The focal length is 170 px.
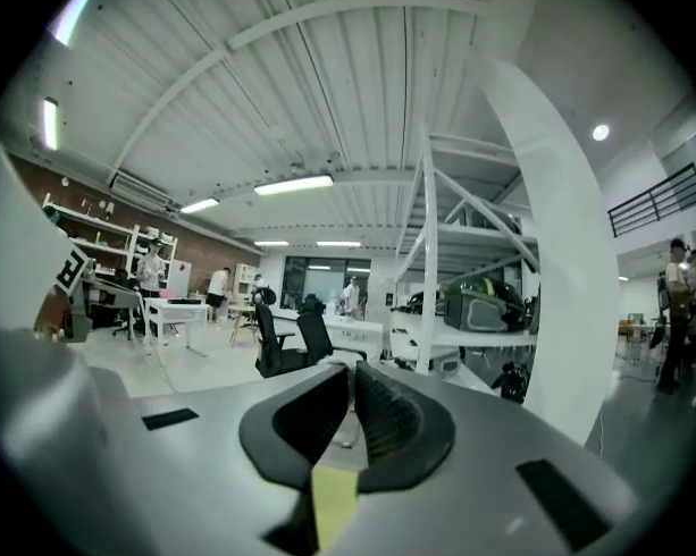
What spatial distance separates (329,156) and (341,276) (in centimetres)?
355.3

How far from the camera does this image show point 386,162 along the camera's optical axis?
1.987m

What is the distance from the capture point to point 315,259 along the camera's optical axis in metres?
5.280

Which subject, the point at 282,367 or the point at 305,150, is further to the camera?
the point at 305,150

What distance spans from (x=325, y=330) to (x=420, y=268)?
1.016 m

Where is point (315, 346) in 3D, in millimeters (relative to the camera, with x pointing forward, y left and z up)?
(1215, 246, -511)

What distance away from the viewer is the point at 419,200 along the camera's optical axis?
108.6 cm

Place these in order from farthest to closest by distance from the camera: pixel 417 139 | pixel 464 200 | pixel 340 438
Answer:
pixel 417 139 → pixel 340 438 → pixel 464 200

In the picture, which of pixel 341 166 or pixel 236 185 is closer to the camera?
pixel 341 166

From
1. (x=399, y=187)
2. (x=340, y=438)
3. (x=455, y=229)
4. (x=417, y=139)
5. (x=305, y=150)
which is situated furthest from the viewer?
(x=399, y=187)

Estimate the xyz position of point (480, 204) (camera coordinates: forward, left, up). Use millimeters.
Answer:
(532, -511, 284)

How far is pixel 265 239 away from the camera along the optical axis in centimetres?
490.5

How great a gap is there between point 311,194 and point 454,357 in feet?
10.486

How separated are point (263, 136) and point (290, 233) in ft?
10.130

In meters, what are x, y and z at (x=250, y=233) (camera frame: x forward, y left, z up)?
(4.808, 3.007, 1.381)

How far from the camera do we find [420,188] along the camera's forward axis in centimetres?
96.0

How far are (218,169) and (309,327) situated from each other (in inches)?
115.47

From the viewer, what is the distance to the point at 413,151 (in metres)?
1.717

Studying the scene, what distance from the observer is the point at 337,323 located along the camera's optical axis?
88.26 inches

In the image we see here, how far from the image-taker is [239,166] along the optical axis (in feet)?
6.939

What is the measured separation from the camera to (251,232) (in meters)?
4.810

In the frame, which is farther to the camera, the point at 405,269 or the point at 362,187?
the point at 362,187

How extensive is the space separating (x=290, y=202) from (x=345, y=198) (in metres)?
1.192
